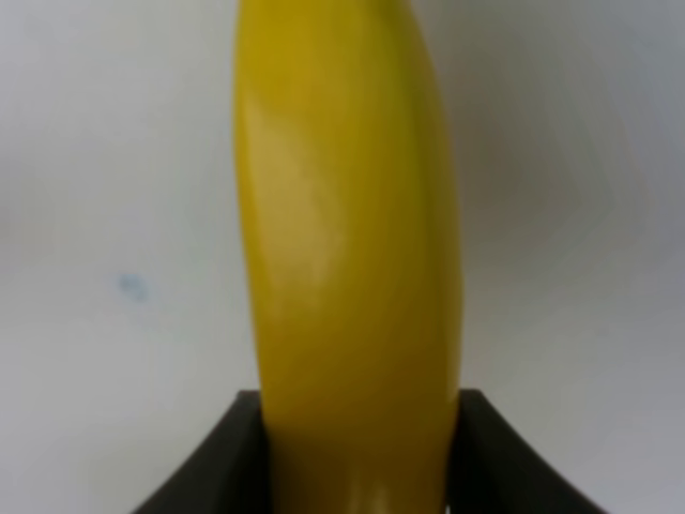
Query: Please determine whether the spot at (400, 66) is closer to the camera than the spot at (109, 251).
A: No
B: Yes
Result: B
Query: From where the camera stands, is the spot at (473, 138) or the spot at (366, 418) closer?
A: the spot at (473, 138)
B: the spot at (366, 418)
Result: B
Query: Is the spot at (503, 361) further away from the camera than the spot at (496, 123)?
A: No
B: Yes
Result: B
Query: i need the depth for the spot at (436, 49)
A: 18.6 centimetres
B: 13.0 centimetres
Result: B
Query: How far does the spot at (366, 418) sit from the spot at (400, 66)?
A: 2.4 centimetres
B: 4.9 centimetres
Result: B
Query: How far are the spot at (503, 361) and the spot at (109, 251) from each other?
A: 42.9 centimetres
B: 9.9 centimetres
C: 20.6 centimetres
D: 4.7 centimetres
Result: B
